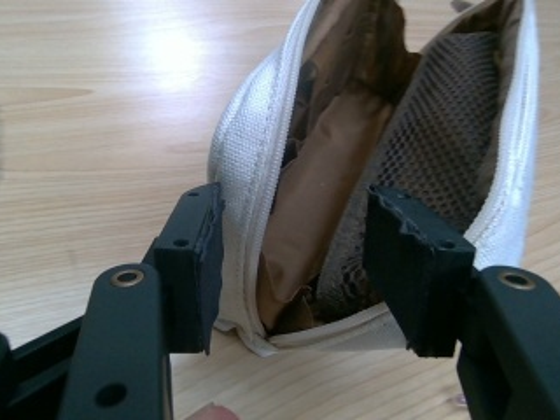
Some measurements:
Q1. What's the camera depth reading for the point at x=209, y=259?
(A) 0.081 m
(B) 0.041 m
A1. (A) 0.081 m

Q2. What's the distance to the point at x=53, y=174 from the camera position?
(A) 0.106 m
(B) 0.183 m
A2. (B) 0.183 m

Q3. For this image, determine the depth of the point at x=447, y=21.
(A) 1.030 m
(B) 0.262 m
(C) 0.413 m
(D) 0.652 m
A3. (C) 0.413 m

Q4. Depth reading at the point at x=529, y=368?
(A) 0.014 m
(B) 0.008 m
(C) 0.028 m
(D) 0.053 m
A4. (D) 0.053 m

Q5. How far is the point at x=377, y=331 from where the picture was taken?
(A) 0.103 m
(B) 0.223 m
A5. (A) 0.103 m

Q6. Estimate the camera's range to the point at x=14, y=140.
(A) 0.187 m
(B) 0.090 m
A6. (A) 0.187 m

